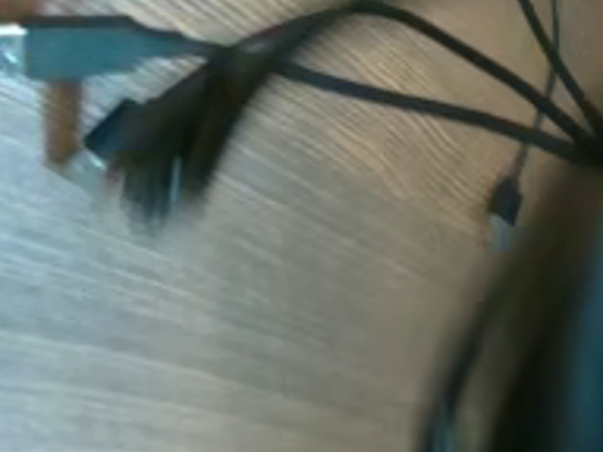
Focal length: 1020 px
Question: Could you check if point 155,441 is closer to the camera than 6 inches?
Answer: no

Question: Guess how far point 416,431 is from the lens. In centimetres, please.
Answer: 53.2 centimetres

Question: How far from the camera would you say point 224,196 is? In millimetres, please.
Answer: 338 millimetres

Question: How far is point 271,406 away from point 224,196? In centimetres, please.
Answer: 11.2 centimetres

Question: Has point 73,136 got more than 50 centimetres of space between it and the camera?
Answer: no

